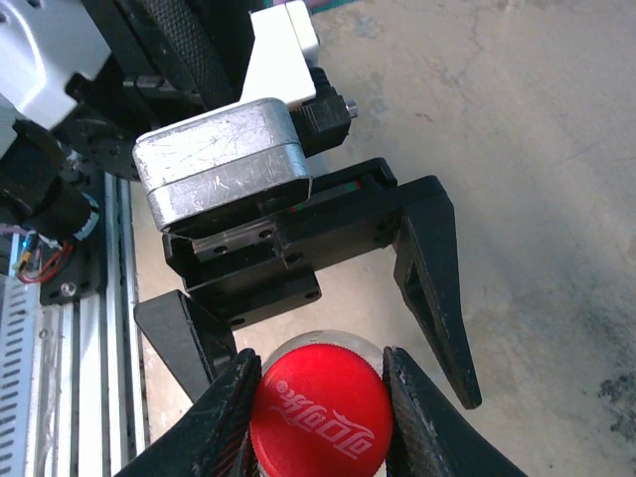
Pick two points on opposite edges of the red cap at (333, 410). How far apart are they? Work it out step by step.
Physical size ≈ 2.9 cm
Endpoints: (252, 410), (391, 410)
Size in pixels = 391 - 252 = 139 px
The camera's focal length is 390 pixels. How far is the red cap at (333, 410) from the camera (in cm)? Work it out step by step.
Depth = focal length × physical size / size in pixels = 390 × 2.9 / 139 = 8.1 cm
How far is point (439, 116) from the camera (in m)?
0.466
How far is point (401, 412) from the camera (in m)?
0.077
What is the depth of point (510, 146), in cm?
43.3
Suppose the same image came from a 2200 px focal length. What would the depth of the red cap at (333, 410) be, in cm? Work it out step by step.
Depth = focal length × physical size / size in pixels = 2200 × 2.9 / 139 = 45.9 cm
